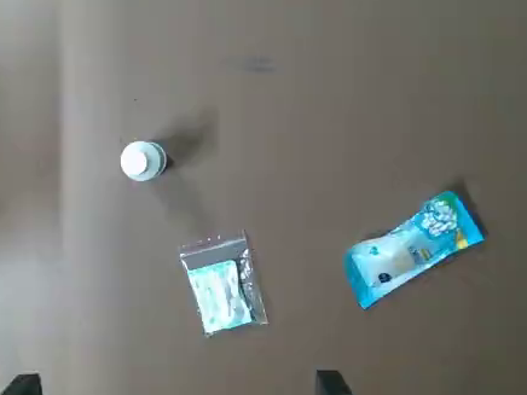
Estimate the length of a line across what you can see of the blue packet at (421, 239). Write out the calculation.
Physical size ≈ 17.0 cm
Edge pixels: (349, 282), (468, 213)
Size in the image = √((468 − 349)² + (282 − 213)²) = 138 px
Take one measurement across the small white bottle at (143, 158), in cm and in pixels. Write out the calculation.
Physical size ≈ 4.4 cm
Edge pixels: (143, 141), (143, 180)
Size in the image = 180 − 141 = 39 px
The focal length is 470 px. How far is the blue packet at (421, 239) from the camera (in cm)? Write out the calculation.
Distance = focal length × physical size ÷ size in the image = 470 × 17.0 ÷ 138 = 57.9 cm
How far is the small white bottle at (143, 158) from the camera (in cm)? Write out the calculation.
Distance = focal length × physical size ÷ size in the image = 470 × 4.4 ÷ 39 = 53.0 cm
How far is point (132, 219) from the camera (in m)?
0.614
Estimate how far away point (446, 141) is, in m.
0.580
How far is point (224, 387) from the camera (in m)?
0.639
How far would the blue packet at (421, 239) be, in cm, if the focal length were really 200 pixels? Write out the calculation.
Distance = focal length × physical size ÷ size in the image = 200 × 17.0 ÷ 138 = 24.6 cm
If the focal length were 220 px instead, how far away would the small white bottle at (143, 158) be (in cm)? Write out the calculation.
Distance = focal length × physical size ÷ size in the image = 220 × 4.4 ÷ 39 = 24.8 cm
